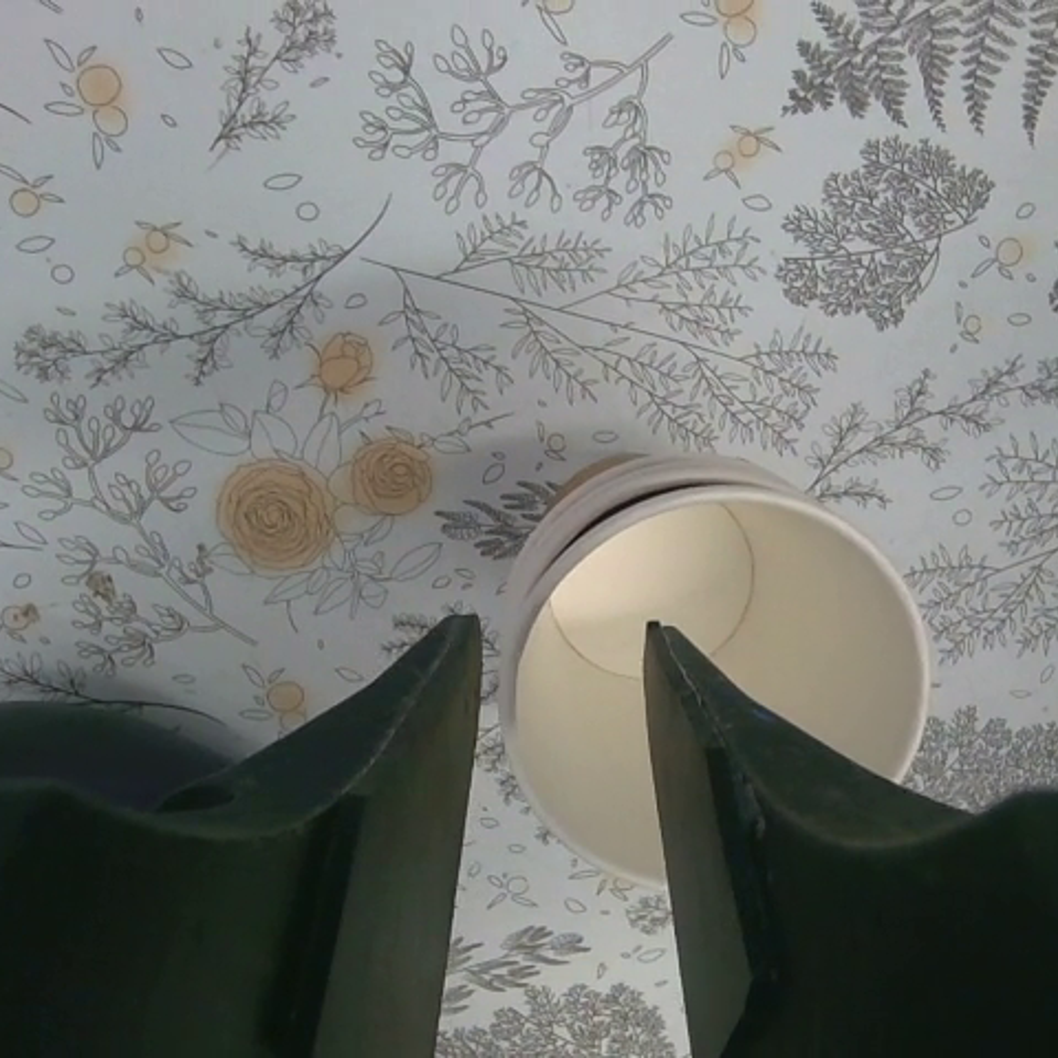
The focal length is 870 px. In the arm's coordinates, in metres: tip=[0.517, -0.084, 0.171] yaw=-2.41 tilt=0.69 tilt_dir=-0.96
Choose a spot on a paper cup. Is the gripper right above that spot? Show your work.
Paper cup: at (702, 545)
Spot straight below the gripper: (524, 507)
Error right in the image ≈ 0.046 m
Error up in the image ≈ -0.001 m
Image right, in the arm's axes = (cos(yaw), sin(yaw)) = (cos(-2.41), sin(-2.41)) = (-0.744, -0.668)
Image up, in the arm's axes = (-sin(yaw), cos(yaw)) = (0.668, -0.744)
Move = error right × image right + error up × image up = 0.046 × (-0.744, -0.668) + (-0.001) × (0.668, -0.744) = (-0.035, -0.030) m
New position = tip + move = (0.517, -0.084) + (-0.035, -0.030) = (0.482, -0.114) m
Distance to move = √((-0.035)² + (-0.030)²) = 0.046 m
Lined up (within 0.02 m)? 0.046 ≥ 0.02, so no
